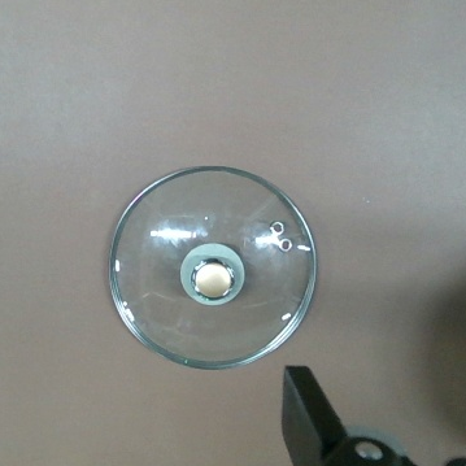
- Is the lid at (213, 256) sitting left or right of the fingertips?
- Right
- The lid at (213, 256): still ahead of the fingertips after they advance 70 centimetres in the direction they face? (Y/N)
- N
